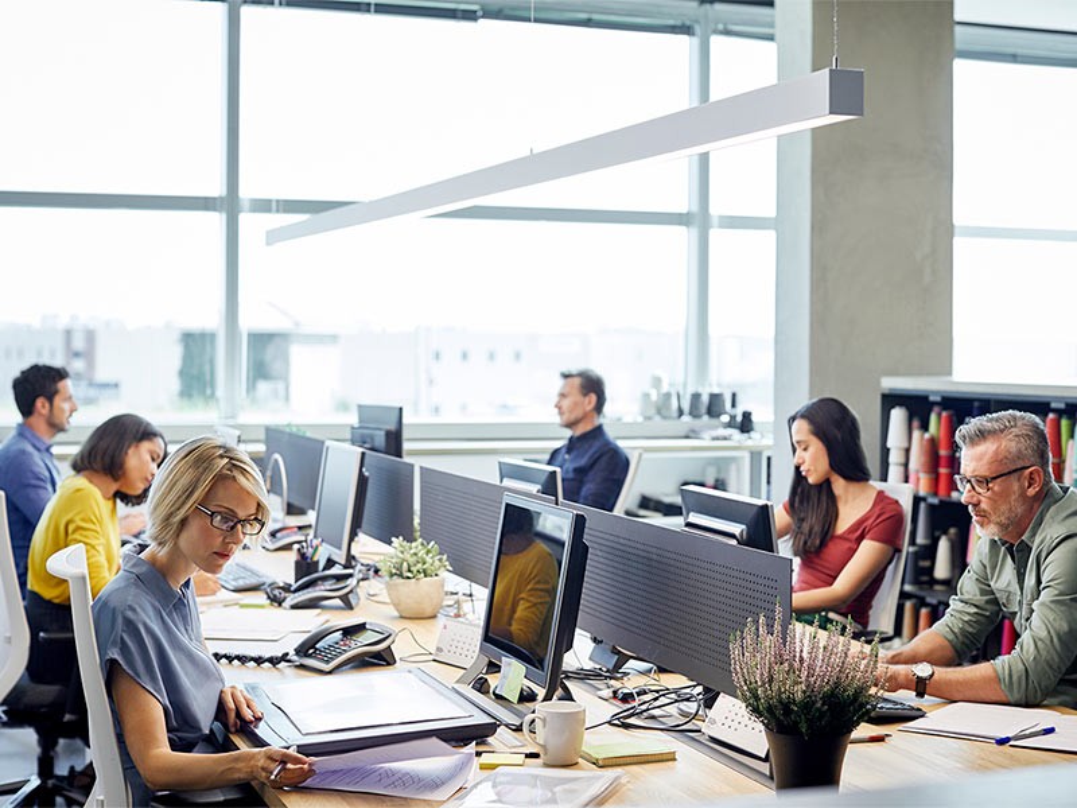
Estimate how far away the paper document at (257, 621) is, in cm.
321.3
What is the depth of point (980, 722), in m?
2.33
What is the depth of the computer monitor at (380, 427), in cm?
471.5
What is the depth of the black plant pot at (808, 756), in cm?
178.7
